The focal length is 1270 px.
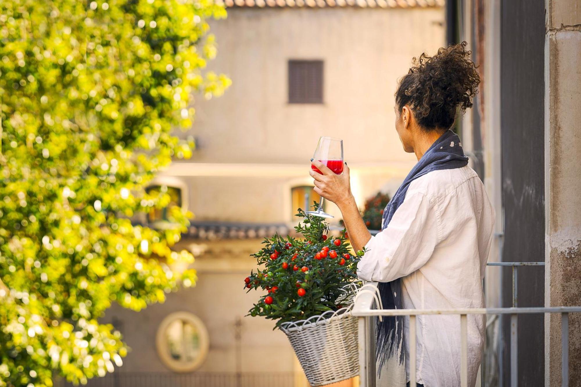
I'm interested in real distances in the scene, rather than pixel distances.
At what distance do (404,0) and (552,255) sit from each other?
2460 centimetres

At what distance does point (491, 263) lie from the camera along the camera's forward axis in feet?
14.2

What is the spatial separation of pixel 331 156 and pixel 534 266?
2426 millimetres

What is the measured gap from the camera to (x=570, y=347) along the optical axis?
161 inches

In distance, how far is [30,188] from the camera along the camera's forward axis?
1321 centimetres

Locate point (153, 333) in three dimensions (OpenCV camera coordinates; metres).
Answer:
(-3.23, 3.28, 29.75)

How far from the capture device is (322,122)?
2923 cm

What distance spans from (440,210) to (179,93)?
40.1 feet

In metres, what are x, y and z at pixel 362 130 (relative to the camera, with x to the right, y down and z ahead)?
(1.65, -1.44, 28.98)

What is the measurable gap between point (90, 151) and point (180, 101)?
63.4 inches

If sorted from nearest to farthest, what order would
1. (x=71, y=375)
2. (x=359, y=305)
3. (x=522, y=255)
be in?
1. (x=359, y=305)
2. (x=522, y=255)
3. (x=71, y=375)

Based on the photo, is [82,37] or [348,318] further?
[82,37]

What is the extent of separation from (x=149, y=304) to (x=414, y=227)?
1043 inches

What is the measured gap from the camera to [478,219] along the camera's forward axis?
3.53 meters

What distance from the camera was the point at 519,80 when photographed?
6.76m

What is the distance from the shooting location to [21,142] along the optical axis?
13711 mm

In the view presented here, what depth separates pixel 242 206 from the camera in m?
29.5

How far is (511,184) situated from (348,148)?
836 inches

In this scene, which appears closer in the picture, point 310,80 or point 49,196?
point 49,196

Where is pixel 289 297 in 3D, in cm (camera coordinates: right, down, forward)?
(0, 27, 324)

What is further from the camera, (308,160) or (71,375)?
(308,160)

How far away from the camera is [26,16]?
13.8 metres

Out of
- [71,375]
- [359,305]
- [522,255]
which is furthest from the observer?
[71,375]
